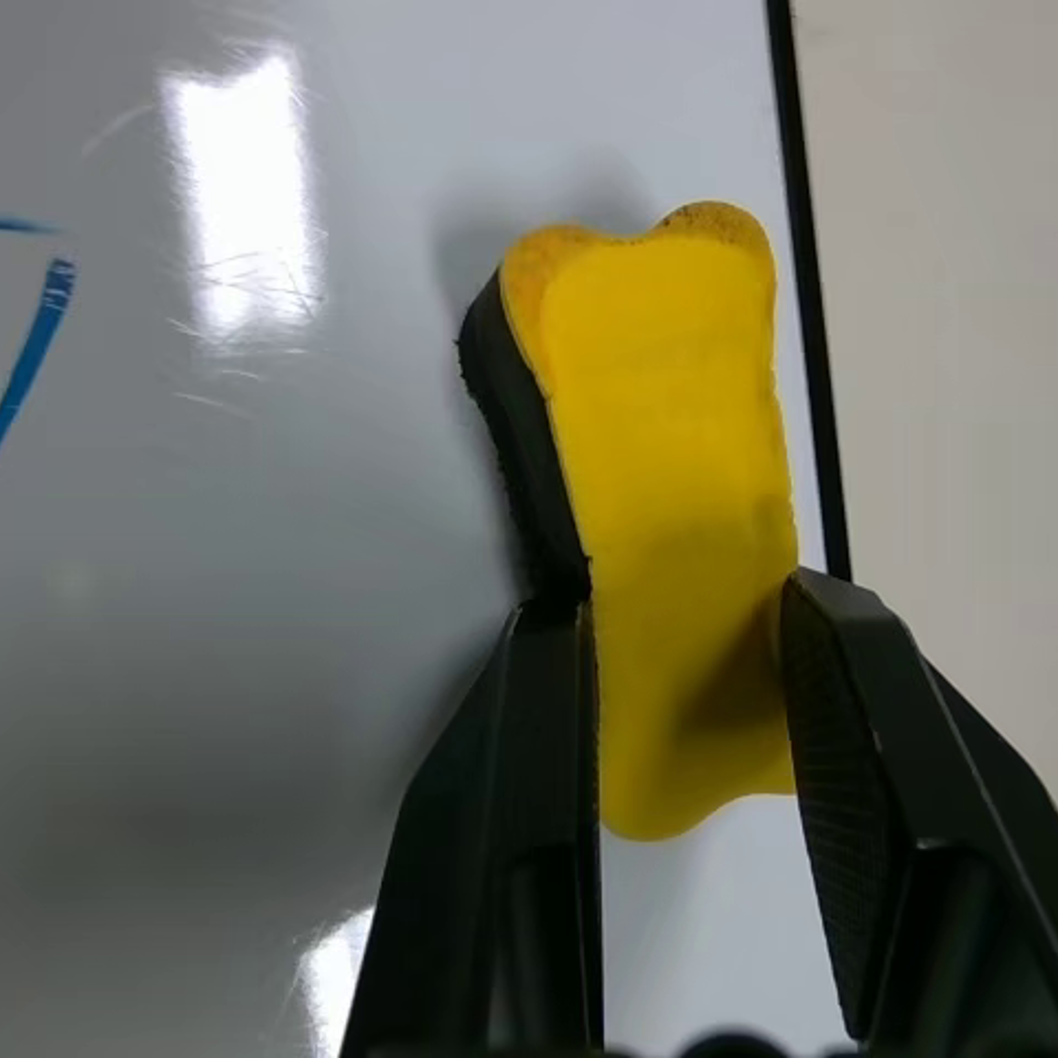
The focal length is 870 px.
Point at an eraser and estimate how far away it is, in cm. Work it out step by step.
Pixel: (655, 532)
Endpoints: (605, 237), (696, 823)
Span in the image = sqrt((696 - 605)**2 + (823 - 237)**2) = 593 px
Physical span ~ 6.6 cm
Distance = focal length * physical span / span in the image = 870 * 6.6 / 593 = 9.7 cm
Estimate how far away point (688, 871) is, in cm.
10.8
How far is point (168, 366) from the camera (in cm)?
8.4
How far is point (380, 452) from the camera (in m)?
0.096
